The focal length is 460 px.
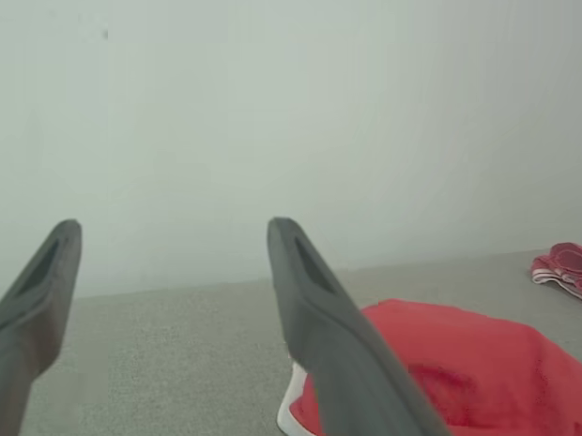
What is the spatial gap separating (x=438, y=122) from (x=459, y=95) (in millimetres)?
45

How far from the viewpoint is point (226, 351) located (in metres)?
0.365

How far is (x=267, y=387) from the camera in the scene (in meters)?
0.334

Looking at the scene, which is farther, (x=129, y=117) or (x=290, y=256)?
(x=129, y=117)

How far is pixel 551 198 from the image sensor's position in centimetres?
86.3

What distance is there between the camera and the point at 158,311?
408 millimetres

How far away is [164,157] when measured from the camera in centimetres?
55.1

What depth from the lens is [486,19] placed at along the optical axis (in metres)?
0.687

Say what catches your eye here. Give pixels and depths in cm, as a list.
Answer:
- garment [497, 407]: 25.2 cm

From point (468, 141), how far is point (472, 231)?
0.151 meters

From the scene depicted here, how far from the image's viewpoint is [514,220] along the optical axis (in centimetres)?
84.7

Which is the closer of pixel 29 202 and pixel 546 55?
pixel 29 202

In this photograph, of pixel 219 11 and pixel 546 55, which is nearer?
pixel 219 11

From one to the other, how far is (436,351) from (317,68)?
42.5cm

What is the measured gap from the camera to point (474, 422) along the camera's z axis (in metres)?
0.251

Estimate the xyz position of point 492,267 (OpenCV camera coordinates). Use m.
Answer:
(0.222, 0.057, 0.598)

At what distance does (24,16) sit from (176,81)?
7.03 inches

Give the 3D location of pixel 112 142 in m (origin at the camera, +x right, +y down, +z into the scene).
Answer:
(-0.210, -0.091, 0.515)
